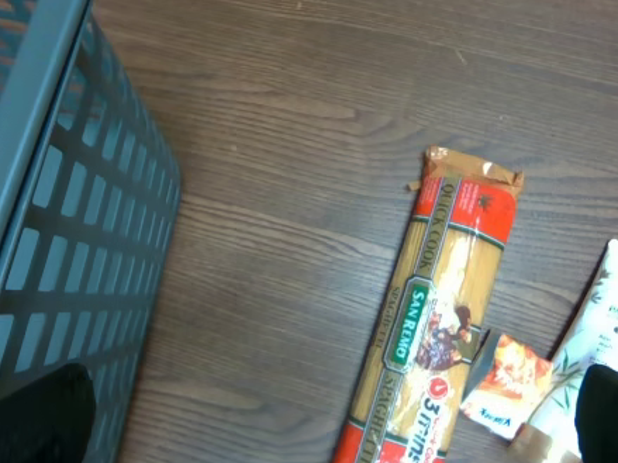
Tell me how far into the scene the spot at (123, 346) sits, measured from the camera.
A. 157 millimetres
B. 33 millimetres
C. 340 millimetres
D. 72 millimetres
Answer:
C
What distance separates the spot at (185, 64) from the camera?
A. 1843 millimetres
B. 3704 millimetres
C. 456 millimetres
D. 917 millimetres
Answer:
C
What distance is the spot at (417, 58) from the camera at?
A. 96 millimetres
B. 207 millimetres
C. 448 millimetres
Answer:
C
